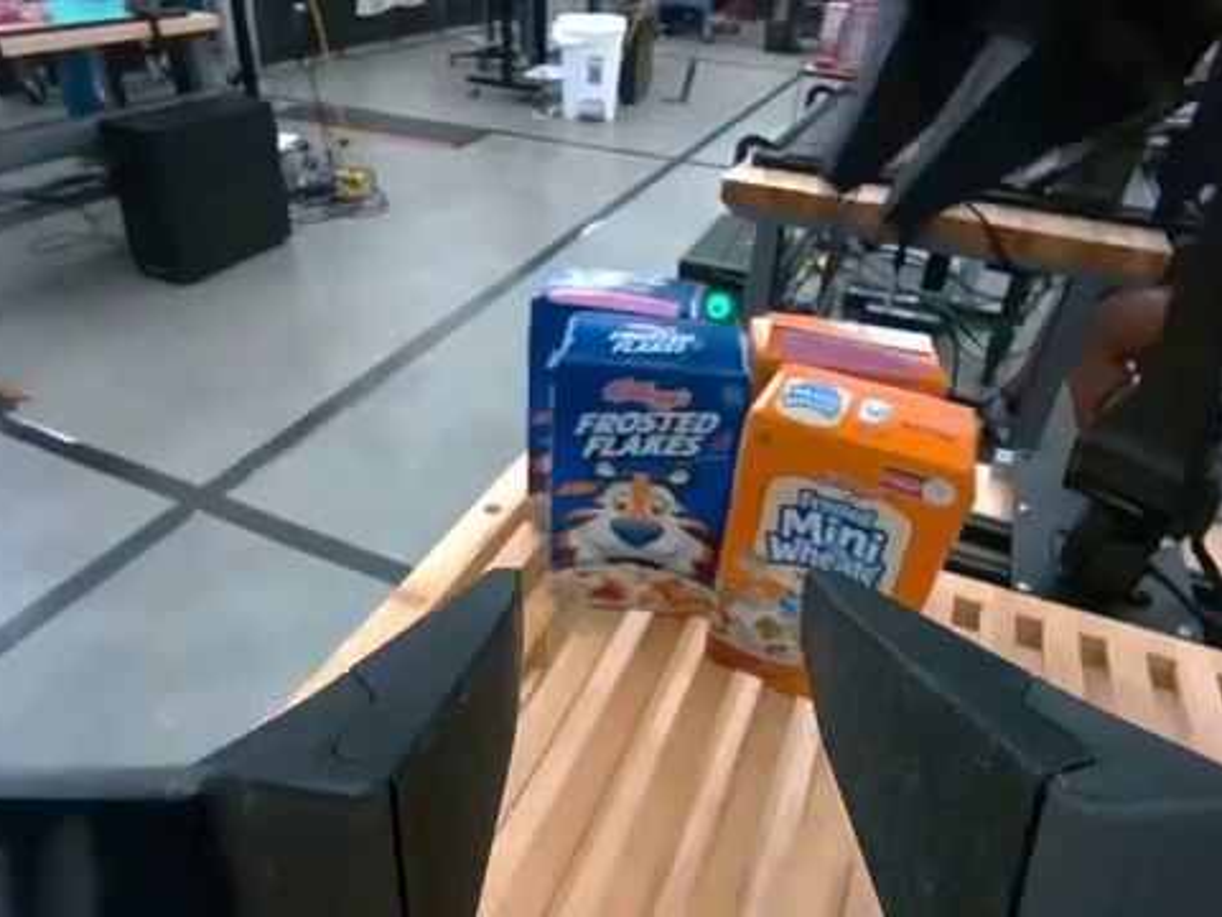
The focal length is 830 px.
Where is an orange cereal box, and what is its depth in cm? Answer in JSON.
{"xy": [856, 485], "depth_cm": 27.4}
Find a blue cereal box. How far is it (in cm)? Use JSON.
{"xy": [647, 373], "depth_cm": 30.6}
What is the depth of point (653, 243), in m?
3.737
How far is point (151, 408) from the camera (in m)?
2.391
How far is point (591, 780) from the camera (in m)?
0.297
